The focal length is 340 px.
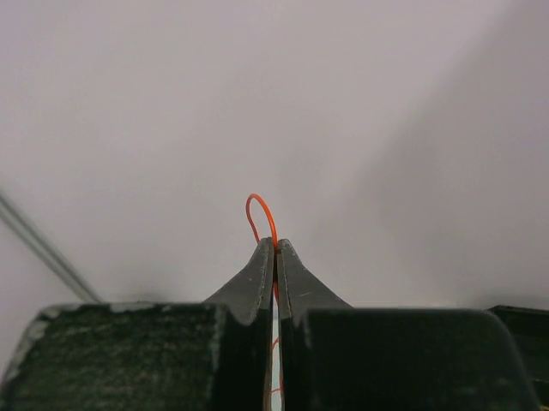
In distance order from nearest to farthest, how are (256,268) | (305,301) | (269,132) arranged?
(305,301), (256,268), (269,132)

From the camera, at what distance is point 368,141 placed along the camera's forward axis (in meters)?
0.480

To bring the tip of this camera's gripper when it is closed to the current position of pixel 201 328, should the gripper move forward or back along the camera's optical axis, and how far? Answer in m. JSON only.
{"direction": "back", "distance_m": 0.116}

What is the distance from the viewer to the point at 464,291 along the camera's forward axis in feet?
2.153

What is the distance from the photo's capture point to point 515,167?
46.5 cm

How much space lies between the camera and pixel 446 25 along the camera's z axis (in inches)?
14.76

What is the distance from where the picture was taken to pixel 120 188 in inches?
24.74

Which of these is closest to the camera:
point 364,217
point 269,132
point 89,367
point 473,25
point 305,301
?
point 89,367

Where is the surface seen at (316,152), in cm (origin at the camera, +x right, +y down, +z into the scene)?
(5.7, -8.3, 50.6)

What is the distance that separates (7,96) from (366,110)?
22.38 inches

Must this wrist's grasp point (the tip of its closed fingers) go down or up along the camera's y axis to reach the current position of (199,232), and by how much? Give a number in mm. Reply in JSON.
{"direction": "down", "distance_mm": 33}

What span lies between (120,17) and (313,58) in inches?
10.21

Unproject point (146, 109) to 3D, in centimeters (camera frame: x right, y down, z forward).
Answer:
(-20.3, -15.1, 51.1)

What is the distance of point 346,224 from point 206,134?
281 millimetres

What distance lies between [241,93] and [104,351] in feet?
1.549

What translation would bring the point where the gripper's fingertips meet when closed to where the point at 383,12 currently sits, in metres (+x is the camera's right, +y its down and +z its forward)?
(0.121, -0.241, 0.230)

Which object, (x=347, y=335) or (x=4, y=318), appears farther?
(x=4, y=318)

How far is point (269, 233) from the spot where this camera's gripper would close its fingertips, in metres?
0.490

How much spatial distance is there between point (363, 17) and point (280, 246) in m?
0.361

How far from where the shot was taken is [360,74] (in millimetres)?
425

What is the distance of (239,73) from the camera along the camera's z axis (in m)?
0.452

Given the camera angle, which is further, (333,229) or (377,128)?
(333,229)

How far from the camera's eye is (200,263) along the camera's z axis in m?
0.741

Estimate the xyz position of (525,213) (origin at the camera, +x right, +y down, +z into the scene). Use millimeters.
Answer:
(381, 9, 512)

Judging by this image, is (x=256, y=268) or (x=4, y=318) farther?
(x=4, y=318)

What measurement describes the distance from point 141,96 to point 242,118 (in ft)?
0.510

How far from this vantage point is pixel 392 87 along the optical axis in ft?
1.402
